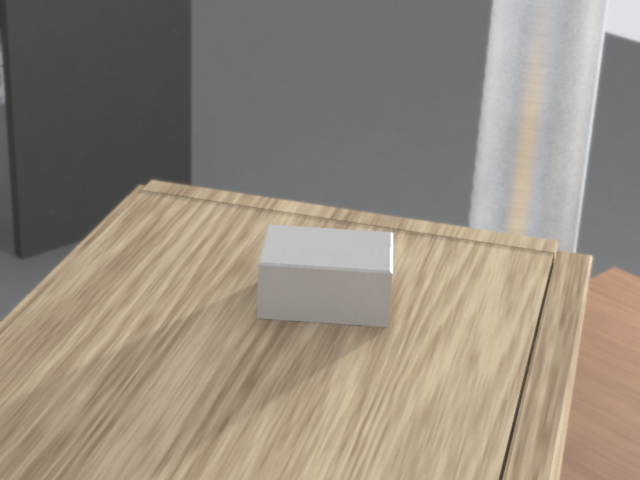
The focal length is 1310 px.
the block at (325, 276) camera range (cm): 45
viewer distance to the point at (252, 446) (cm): 39
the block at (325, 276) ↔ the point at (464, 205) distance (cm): 364
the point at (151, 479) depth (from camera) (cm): 37
